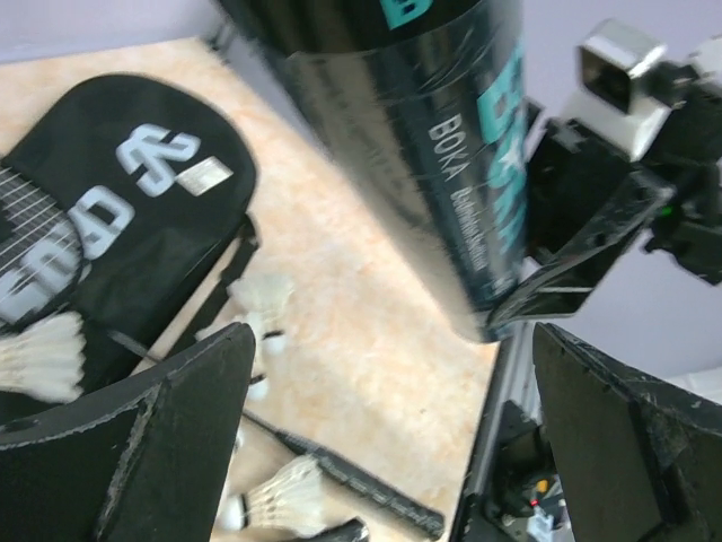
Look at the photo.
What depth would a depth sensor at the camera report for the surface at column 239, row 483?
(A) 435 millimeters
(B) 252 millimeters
A
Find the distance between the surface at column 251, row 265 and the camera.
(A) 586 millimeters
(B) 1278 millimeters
A
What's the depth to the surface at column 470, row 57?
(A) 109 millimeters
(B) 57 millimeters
A
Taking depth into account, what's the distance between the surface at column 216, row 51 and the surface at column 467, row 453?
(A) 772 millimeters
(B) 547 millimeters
A
